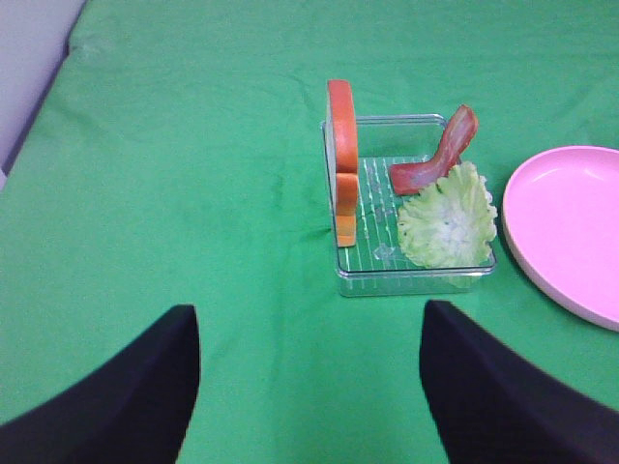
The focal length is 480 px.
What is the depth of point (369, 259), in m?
0.452
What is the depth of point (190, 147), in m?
0.539
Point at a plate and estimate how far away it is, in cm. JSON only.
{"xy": [562, 193], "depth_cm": 49.9}
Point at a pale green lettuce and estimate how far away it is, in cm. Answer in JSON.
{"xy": [446, 222], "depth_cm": 46.3}
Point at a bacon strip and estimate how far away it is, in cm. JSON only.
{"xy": [409, 176], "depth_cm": 51.4}
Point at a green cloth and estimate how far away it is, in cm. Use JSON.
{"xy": [166, 186], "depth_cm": 50.3}
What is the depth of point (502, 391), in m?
0.078
